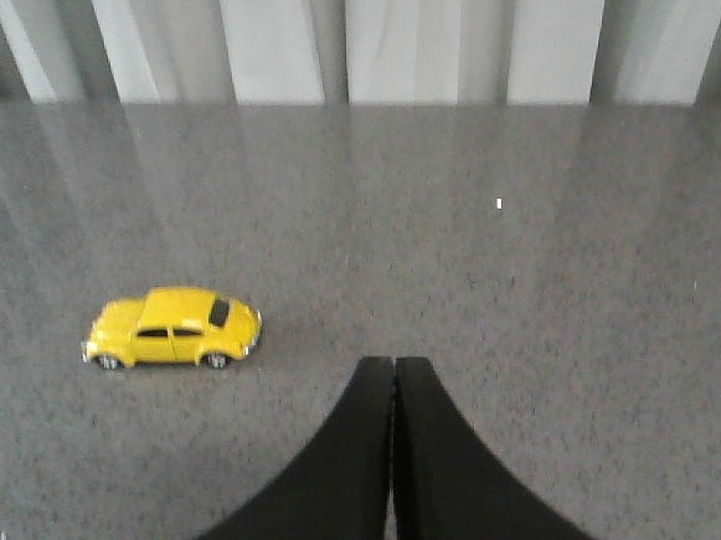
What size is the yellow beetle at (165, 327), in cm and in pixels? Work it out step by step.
True size ≈ 10.9 cm
Endpoints: (92, 328), (260, 326)
Apparent size = √((260 − 92)² + (328 − 326)²) = 168 px
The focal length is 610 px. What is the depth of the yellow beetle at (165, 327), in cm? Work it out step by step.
Depth = focal length × true size ÷ apparent size = 610 × 10.9 ÷ 168 = 39.6 cm
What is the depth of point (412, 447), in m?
0.084
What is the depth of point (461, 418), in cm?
9.0
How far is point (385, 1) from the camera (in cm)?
64.0
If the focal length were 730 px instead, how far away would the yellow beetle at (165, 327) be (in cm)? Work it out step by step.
Depth = focal length × true size ÷ apparent size = 730 × 10.9 ÷ 168 = 47.4 cm
